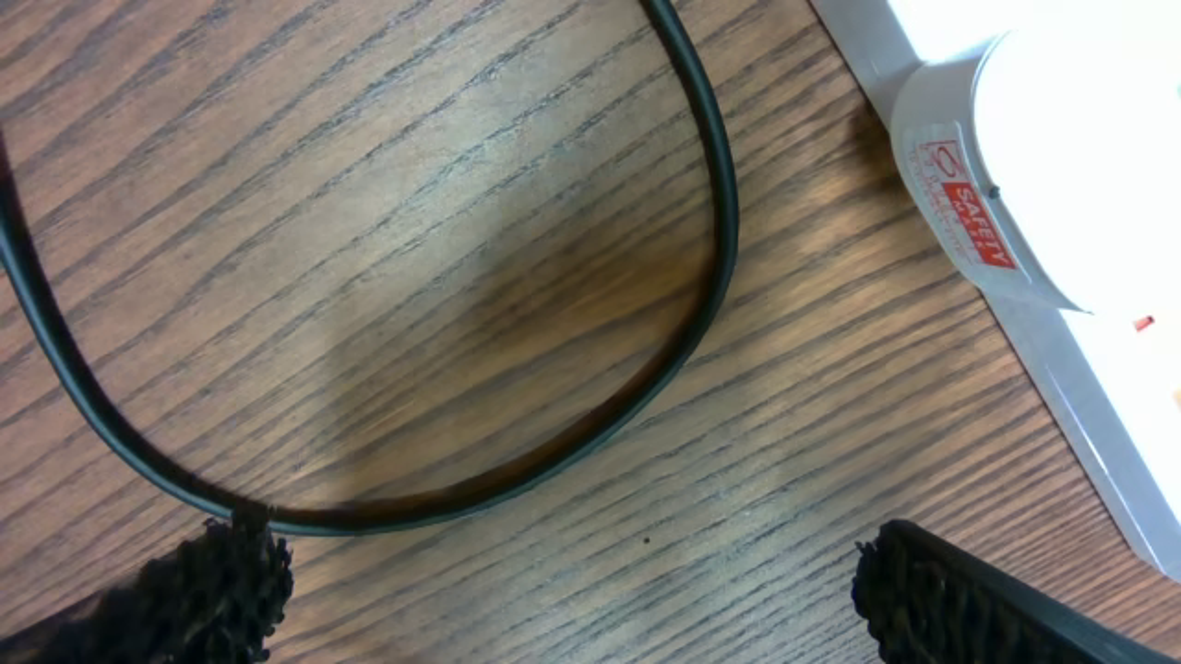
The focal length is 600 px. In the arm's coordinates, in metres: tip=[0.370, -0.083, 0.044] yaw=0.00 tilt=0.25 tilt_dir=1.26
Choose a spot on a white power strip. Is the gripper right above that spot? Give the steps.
White power strip: at (1104, 428)
Going straight down, the gripper lands at: (569, 434)
Error right in the image ≈ 0.119 m
Error up in the image ≈ 0.006 m
Image right, in the arm's axes = (cos(yaw), sin(yaw)) = (cos(0.00), sin(0.00)) = (1.000, 0.000)
Image up, in the arm's axes = (-sin(yaw), cos(yaw)) = (0.000, 1.000)
Move = error right × image right + error up × image up = 0.119 × (1.000, 0.000) + 0.006 × (0.000, 1.000) = (0.119, 0.006) m
New position = tip + move = (0.370, -0.083) + (0.119, 0.006) = (0.489, -0.077) m
Length of the move = √(0.119² + 0.006²) = 0.119 m
Lined up (within 0.02 m)? 0.119 ≥ 0.02, so no
